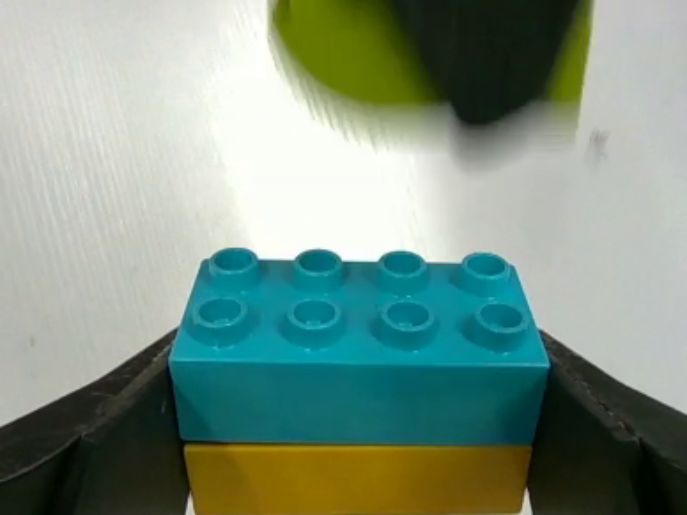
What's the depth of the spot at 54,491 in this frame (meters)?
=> Seen from the camera, the spot at 54,491 lies at a depth of 0.081m.
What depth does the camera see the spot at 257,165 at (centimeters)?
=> The range from the camera to the spot at 257,165 is 34.8cm.
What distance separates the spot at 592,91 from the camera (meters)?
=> The depth of the spot at 592,91 is 0.403m.
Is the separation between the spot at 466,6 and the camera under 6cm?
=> No
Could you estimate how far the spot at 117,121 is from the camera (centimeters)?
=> Measured from the camera, the spot at 117,121 is 33.5cm away.
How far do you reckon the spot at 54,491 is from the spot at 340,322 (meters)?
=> The distance separating the spot at 54,491 and the spot at 340,322 is roughly 0.053m.
